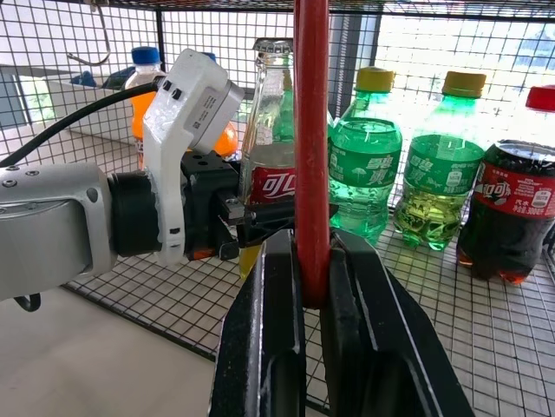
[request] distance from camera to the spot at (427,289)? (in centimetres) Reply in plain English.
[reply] From the viewpoint of this photo, the spot at (427,289) is 28.2 centimetres away.
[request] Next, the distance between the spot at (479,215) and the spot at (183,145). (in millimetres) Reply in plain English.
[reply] The Euclidean distance from the spot at (479,215) to the spot at (183,145) measures 252 millimetres.
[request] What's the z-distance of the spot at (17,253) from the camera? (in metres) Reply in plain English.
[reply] The spot at (17,253) has a depth from the camera of 0.144 metres.
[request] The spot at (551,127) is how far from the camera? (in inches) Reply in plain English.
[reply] In this image, the depth of the spot at (551,127) is roughly 9.8 inches.
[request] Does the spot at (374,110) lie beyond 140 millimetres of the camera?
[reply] yes
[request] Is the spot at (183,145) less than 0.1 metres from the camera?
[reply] no
